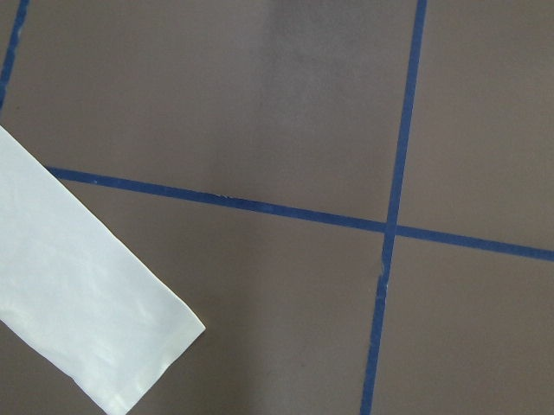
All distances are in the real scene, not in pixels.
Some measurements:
The estimated distance from pixel (539,98) to pixel (160,224) is 15.6 inches.
The distance separating pixel (127,385) and pixel (171,179) is roughly 7.7 inches.
The camera sees pixel (402,102) at a depth of 15.7 inches.
